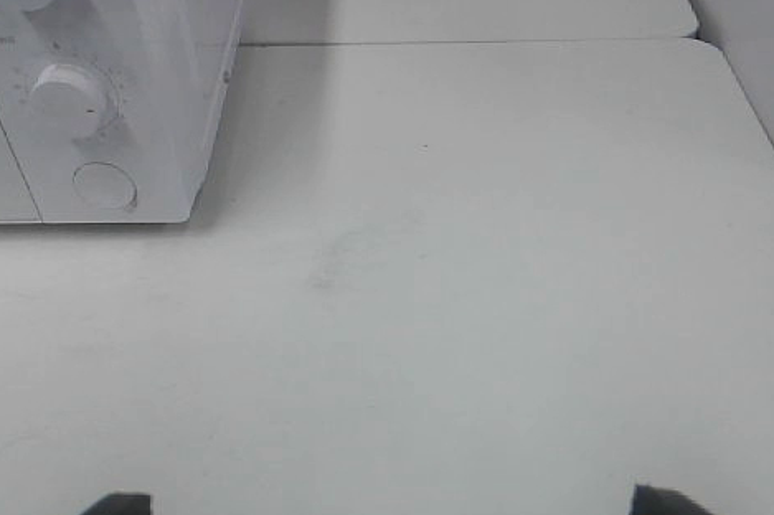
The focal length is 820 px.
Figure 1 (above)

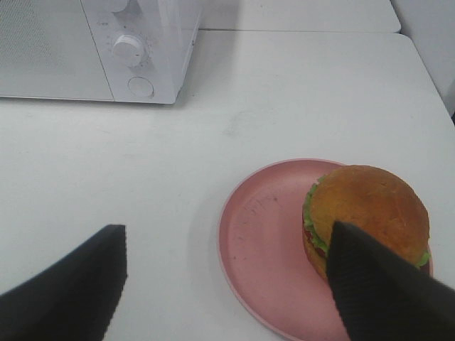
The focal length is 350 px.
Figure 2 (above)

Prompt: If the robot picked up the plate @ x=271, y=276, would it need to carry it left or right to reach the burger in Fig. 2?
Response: right

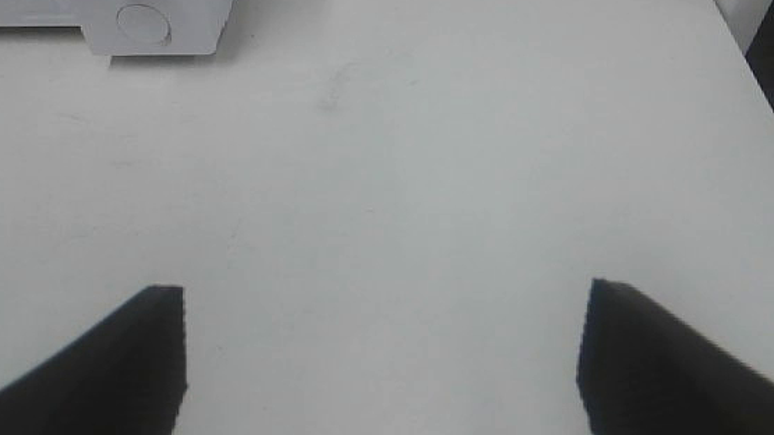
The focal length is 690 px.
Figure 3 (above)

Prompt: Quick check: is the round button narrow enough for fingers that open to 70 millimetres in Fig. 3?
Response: yes

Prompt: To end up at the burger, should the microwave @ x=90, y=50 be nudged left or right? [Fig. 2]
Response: right

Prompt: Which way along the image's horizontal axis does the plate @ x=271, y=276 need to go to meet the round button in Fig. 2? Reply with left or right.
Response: left

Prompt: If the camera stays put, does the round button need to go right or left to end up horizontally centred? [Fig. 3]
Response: right

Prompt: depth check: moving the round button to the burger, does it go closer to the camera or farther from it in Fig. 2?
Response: closer

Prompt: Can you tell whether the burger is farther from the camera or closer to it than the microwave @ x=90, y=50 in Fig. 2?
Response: closer

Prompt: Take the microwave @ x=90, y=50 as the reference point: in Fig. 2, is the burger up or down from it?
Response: down

